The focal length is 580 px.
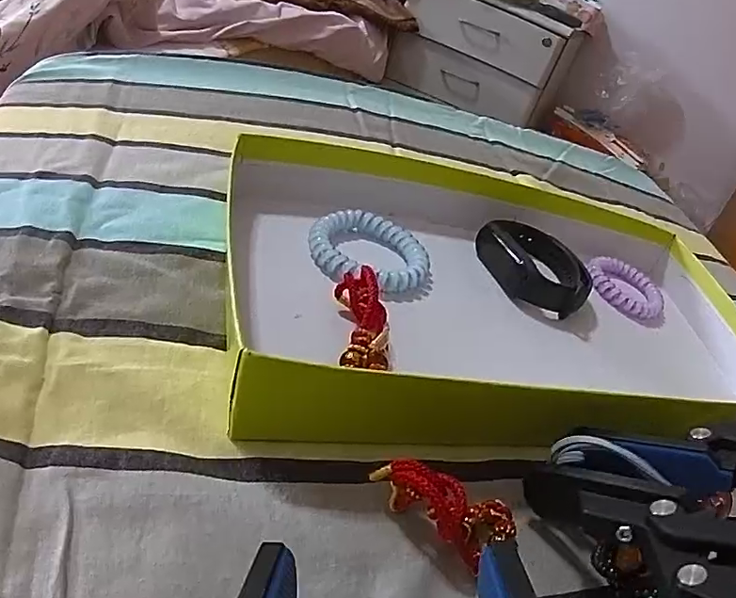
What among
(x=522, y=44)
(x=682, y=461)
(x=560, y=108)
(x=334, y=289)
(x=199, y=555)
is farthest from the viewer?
(x=560, y=108)

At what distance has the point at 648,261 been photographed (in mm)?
350

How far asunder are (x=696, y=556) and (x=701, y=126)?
1.777 m

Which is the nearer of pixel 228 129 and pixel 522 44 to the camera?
pixel 228 129

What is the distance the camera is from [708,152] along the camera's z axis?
5.008 feet

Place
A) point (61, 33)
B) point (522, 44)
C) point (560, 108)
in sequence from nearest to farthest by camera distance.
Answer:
1. point (61, 33)
2. point (522, 44)
3. point (560, 108)

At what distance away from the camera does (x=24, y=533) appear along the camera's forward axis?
0.119 meters

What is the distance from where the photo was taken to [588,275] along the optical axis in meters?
0.283

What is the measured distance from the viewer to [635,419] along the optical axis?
0.646 feet

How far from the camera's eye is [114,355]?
0.175 m

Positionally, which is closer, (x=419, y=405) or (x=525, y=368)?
(x=419, y=405)

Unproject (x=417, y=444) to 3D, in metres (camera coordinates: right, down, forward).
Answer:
(0.016, 0.047, 0.182)

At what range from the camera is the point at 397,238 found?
0.881 feet

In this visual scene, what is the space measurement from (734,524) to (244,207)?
0.233m

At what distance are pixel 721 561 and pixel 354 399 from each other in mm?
108

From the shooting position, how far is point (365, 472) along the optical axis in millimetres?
170

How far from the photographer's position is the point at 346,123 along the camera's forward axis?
396 mm

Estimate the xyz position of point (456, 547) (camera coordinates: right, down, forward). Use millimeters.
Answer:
(24, 68, 147)

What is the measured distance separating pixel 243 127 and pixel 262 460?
0.246 meters

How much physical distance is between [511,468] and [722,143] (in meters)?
1.752

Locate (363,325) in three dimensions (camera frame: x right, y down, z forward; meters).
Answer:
(-0.002, 0.010, 0.213)

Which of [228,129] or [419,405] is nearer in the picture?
[419,405]

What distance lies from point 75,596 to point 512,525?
0.417 ft
